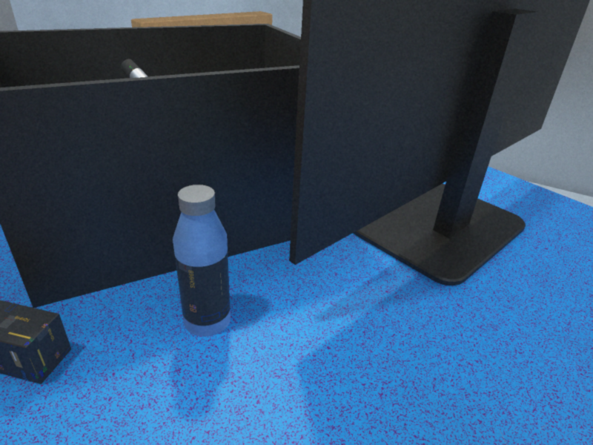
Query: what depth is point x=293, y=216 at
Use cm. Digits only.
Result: 36.7
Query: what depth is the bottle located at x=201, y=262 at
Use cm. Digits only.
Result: 37.3
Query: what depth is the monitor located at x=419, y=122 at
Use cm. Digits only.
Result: 43.6
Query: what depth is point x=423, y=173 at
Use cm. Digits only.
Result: 49.4
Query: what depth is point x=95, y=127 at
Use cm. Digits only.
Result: 38.2
